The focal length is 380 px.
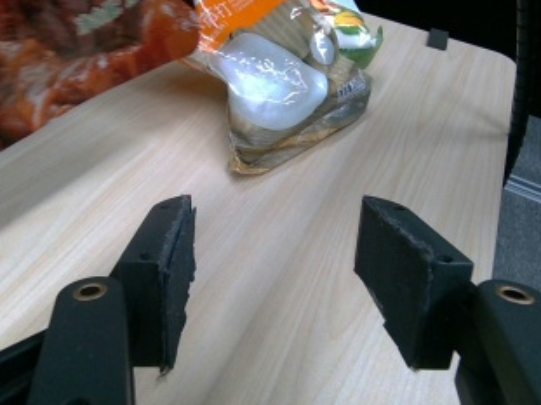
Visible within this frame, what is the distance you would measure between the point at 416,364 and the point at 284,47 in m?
0.25

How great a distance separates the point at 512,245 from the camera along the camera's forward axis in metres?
1.11

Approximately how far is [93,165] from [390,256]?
0.21 meters

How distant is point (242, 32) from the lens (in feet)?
0.91

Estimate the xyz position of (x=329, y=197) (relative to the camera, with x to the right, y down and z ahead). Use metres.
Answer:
(0.038, -0.003, 0.251)

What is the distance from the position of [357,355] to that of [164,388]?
91 millimetres

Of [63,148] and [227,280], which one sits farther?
[63,148]

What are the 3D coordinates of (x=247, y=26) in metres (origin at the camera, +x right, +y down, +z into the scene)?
(-0.017, -0.132, 0.282)

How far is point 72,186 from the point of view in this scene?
227 mm

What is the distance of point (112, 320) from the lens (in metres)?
0.06

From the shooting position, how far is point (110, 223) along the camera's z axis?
21.4 cm

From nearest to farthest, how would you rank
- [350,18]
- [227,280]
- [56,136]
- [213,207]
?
[227,280] < [213,207] < [56,136] < [350,18]

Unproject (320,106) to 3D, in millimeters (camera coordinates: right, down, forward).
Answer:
(35, -68, 271)

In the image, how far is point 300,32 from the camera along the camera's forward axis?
293 millimetres

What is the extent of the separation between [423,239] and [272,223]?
15.2 cm

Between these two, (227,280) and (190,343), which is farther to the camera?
(227,280)

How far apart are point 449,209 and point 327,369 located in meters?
0.14

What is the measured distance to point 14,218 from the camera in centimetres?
20.7

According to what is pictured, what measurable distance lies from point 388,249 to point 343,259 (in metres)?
0.13

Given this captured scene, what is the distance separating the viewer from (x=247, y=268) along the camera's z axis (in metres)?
0.21

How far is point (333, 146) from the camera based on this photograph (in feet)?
0.94

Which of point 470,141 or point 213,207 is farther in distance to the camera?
point 470,141

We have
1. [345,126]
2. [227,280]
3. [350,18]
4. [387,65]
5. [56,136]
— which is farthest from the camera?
[387,65]
